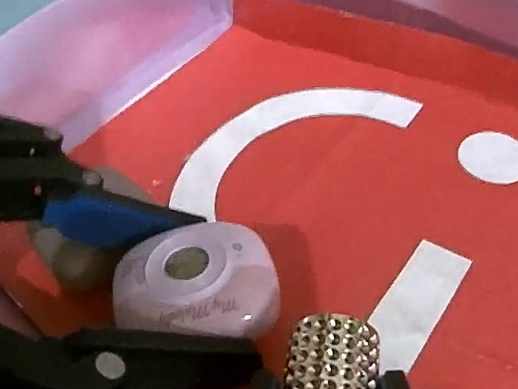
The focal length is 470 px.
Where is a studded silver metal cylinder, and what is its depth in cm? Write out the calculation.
Location: (335, 351)
Endpoints: (285, 380), (375, 386)
Size in the image = √((375 - 285)² + (386 - 380)²) = 90 px
Physical size ≈ 2.3 cm
Distance = focal length × physical size / size in the image = 470 × 2.3 / 90 = 12.0 cm
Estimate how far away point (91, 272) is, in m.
0.15
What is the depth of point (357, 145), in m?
0.20
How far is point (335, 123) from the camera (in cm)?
21.3
